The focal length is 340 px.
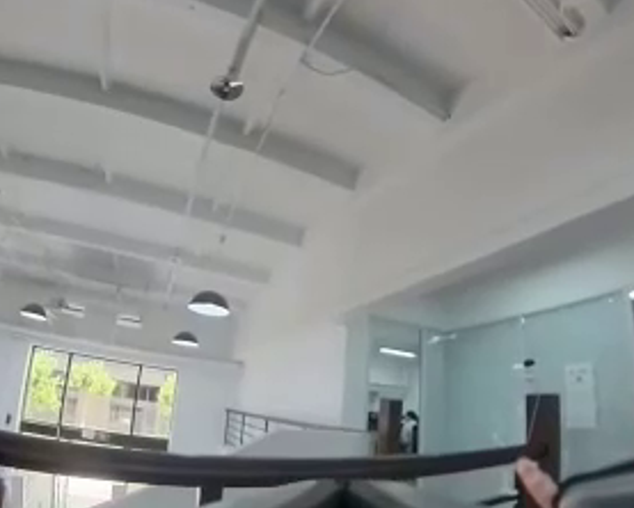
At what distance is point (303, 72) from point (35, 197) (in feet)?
13.416

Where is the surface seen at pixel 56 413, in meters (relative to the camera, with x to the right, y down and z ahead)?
(-4.735, 2.676, 4.966)

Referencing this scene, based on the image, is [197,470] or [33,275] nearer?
[197,470]

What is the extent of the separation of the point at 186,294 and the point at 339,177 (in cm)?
384.2

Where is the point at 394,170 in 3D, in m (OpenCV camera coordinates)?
(0.774, -0.853, 3.446)

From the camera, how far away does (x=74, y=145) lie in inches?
140.03

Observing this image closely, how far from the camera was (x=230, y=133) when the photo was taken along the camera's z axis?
3.421 m

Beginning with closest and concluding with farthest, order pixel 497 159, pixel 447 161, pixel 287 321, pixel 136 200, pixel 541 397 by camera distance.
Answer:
1. pixel 541 397
2. pixel 497 159
3. pixel 447 161
4. pixel 136 200
5. pixel 287 321

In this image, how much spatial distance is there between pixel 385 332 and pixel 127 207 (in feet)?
12.811

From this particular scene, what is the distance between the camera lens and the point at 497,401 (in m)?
3.562

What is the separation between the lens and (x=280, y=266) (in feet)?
18.827

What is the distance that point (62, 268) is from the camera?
17.378ft

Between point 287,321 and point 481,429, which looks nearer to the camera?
point 481,429

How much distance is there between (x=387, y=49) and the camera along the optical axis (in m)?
2.470

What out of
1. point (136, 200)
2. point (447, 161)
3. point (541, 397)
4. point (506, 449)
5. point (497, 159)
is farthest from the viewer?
point (136, 200)

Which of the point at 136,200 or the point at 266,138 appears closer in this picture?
the point at 266,138

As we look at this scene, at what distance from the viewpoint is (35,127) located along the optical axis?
127.04 inches

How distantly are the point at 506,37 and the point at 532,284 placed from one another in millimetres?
2572

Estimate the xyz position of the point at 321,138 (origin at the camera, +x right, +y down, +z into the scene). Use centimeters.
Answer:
(4.3, -119.9, 356.1)

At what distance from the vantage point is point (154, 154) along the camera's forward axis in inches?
147.73

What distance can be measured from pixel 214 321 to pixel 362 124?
446.8 cm

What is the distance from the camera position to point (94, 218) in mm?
4718

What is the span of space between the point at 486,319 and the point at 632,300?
171.7cm
